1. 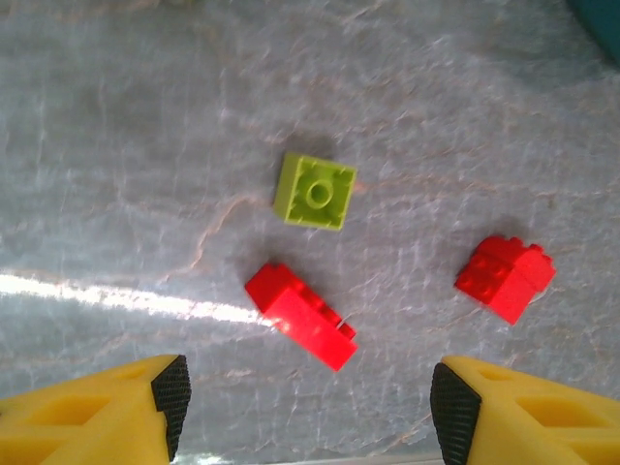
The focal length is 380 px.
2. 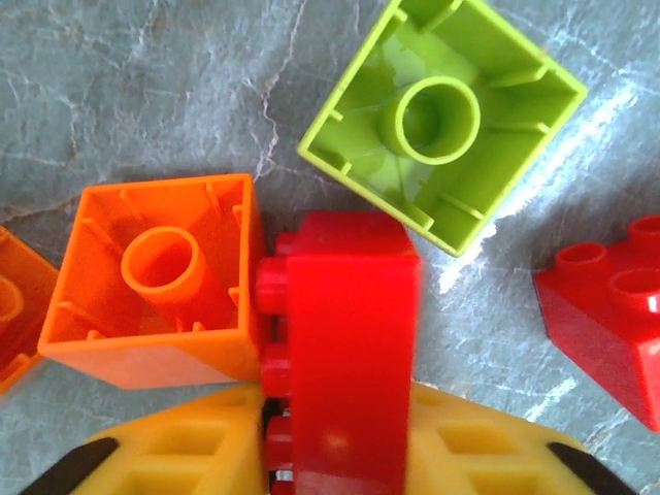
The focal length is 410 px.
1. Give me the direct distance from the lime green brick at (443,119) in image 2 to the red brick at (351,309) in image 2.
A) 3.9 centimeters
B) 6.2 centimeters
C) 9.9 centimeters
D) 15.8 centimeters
A)
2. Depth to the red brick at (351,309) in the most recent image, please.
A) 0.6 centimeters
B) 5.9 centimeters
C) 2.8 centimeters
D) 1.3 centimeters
B)
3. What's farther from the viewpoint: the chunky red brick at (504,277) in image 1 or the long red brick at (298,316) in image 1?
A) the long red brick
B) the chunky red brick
B)
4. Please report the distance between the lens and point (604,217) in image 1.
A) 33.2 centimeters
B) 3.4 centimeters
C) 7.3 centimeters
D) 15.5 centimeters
A)
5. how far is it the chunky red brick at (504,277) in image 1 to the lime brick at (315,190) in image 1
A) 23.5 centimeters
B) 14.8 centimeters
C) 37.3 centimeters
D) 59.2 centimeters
B)
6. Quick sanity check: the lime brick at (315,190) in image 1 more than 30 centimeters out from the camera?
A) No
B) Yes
A)
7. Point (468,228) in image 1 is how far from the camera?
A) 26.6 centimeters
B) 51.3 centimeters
A)
